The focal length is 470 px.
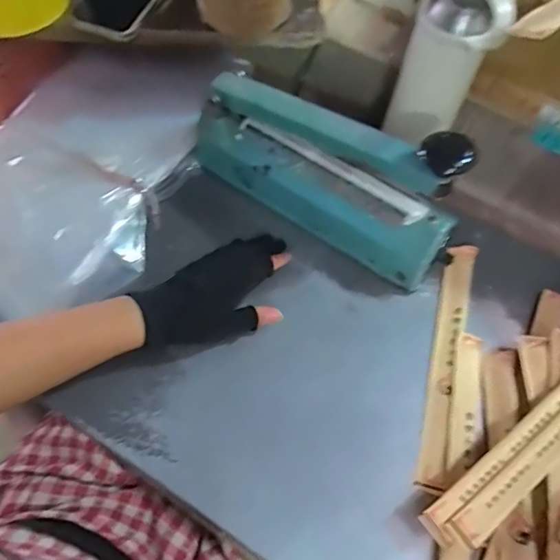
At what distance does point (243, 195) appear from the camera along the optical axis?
0.567 m

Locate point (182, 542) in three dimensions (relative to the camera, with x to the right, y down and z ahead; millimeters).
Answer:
(-91, 244, 437)

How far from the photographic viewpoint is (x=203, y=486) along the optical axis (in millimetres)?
443

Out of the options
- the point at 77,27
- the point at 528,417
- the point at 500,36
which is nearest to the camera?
the point at 500,36

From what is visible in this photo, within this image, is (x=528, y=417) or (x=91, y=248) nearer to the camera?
(x=528, y=417)

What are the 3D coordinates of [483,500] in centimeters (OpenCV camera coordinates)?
(17.3, 18.7, 39.9)

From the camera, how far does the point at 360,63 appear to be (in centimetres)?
52.1

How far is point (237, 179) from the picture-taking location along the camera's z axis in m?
0.548

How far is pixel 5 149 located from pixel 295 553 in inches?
21.03

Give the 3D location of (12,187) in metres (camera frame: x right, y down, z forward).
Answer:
(-0.301, -0.104, 0.529)

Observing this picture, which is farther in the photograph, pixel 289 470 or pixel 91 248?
pixel 91 248

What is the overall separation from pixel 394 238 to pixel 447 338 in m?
0.119

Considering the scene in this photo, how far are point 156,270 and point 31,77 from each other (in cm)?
29.0

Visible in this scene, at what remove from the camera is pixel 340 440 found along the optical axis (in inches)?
18.24

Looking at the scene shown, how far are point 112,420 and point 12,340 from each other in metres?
0.137

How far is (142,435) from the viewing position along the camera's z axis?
456 mm

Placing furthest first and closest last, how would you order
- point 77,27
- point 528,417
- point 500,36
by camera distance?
point 77,27 → point 528,417 → point 500,36

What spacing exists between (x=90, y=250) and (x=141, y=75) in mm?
234

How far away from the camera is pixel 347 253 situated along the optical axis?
1.741ft

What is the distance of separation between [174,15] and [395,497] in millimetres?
558

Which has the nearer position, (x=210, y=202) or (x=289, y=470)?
(x=289, y=470)

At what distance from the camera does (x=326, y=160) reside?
479 millimetres

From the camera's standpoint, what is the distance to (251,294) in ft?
1.602
